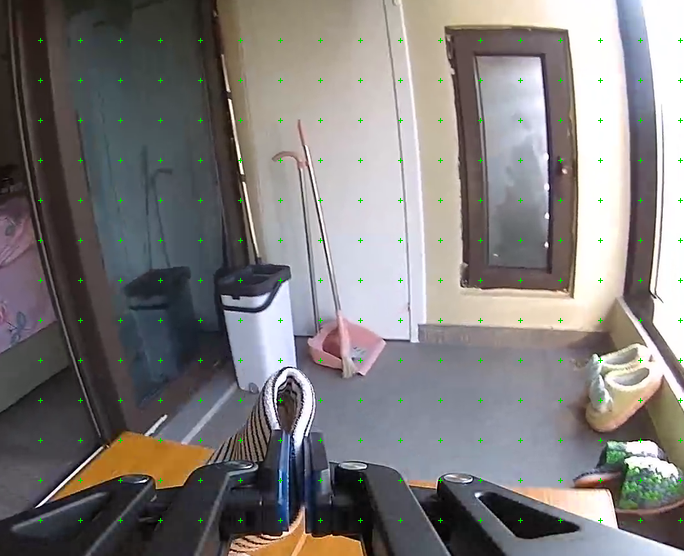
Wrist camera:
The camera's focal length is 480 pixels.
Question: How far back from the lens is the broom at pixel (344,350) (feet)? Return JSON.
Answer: {"result_ft": 5.4}

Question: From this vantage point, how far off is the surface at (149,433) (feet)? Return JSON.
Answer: {"result_ft": 4.2}

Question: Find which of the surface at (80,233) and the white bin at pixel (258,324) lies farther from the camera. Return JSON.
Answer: {"result": "white bin at pixel (258,324)"}

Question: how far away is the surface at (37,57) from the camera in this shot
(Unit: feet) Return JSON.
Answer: {"result_ft": 2.9}

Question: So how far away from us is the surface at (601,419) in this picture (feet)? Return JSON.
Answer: {"result_ft": 3.9}

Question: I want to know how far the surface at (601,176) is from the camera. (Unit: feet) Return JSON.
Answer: {"result_ft": 5.0}

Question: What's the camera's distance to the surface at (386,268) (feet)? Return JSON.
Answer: {"result_ft": 5.9}

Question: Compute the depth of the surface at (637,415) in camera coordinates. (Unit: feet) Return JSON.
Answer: {"result_ft": 3.8}

